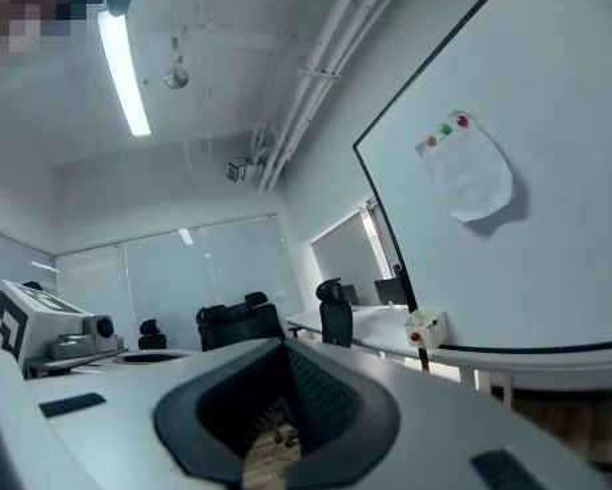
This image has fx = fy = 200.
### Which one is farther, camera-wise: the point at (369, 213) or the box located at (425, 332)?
point at (369, 213)

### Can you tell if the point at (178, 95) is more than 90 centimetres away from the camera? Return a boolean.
True

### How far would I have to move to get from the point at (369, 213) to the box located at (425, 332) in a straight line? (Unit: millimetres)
1557

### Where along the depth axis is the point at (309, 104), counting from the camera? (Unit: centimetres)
175.1

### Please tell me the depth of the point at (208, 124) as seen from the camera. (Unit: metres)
2.411

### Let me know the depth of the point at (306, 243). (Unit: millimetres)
3146

